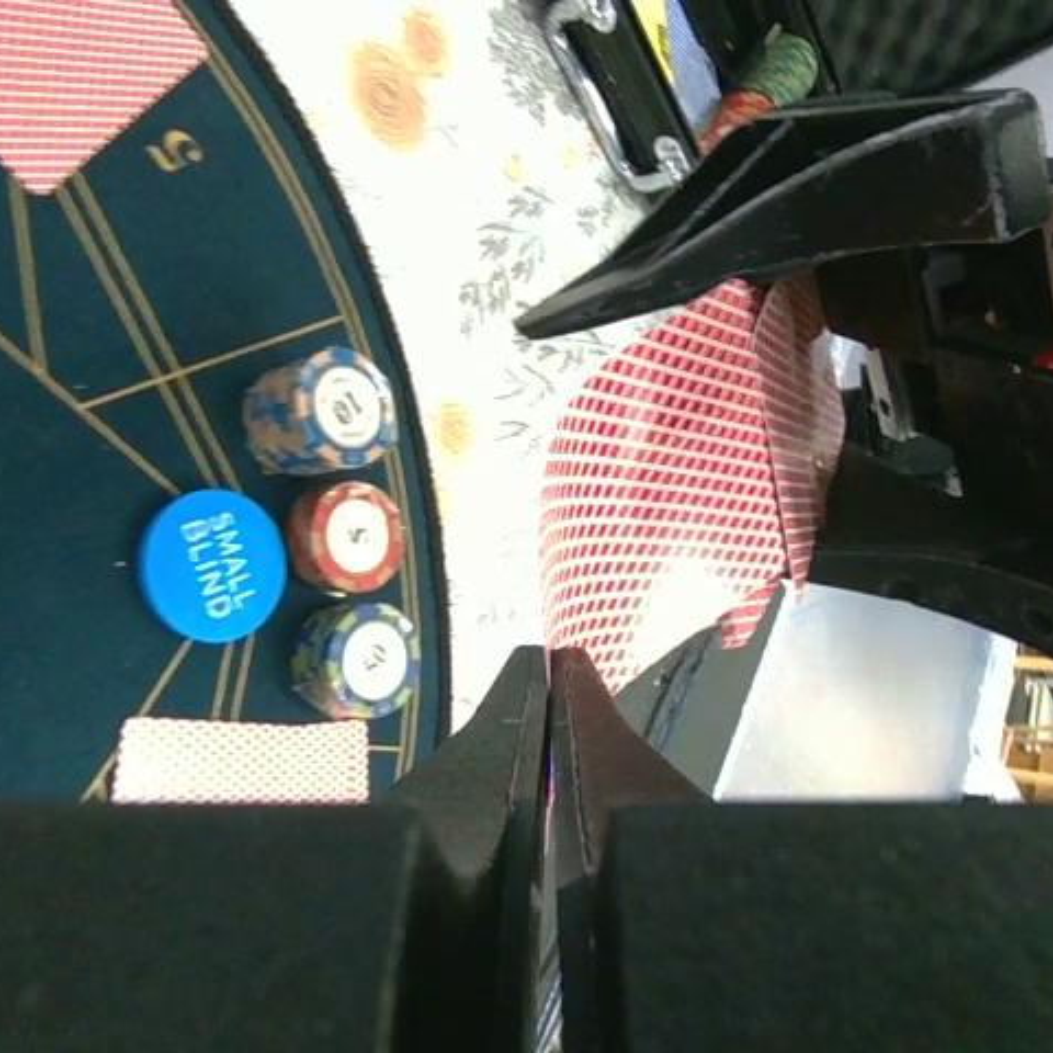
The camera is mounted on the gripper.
Q1. If this image were displayed normally, would the blue disc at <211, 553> show up on the right or left half?
A1. left

Q2. Does nudging the blue disc on its right side, as the camera sees it, move it closer or farther, relative to the red-backed playing card at <42, 71>?
A2. closer

Q3. With x increasing rightward, is the step dx from the image centre to the red-backed playing card at <42, 71> positive?
A3. no

